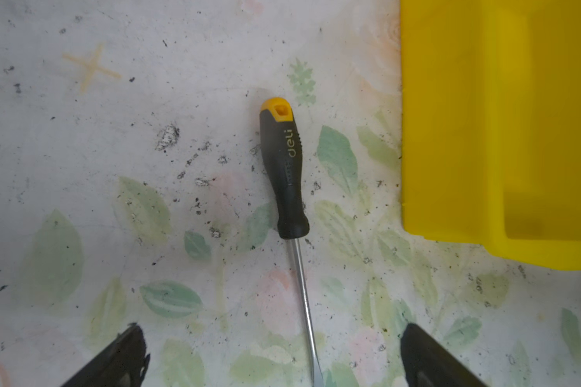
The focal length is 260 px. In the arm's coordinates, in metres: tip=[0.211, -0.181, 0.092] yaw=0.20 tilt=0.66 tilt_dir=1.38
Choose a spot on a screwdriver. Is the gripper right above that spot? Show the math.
Screwdriver: pixel (280, 137)
Spot straight below the gripper: (238, 295)
Error right in the picture ≈ 0.021 m
Error up in the picture ≈ 0.093 m
Picture right, in the arm's axes = (cos(yaw), sin(yaw)) = (cos(0.20), sin(0.20)) = (0.980, 0.199)
Picture up, in the arm's axes = (-sin(yaw), cos(yaw)) = (-0.199, 0.980)
Move = error right * picture right + error up * picture up = 0.021 * (0.980, 0.199) + 0.093 * (-0.199, 0.980) = (0.002, 0.095) m
New position = tip + move = (0.211, -0.181) + (0.002, 0.095) = (0.213, -0.086) m
Distance to move = sqrt(0.002^2 + 0.095^2) = 0.095 m
Lined up (within 0.02 m)? 0.095 >= 0.02, so no
